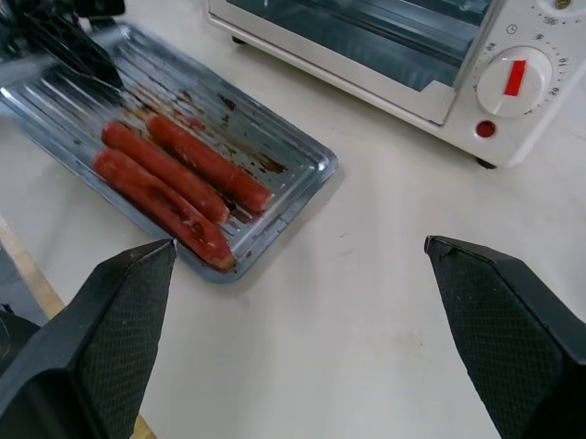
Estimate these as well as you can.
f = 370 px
Can the camera see the sausages right now? Yes
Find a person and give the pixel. This photo doesn't show any person.
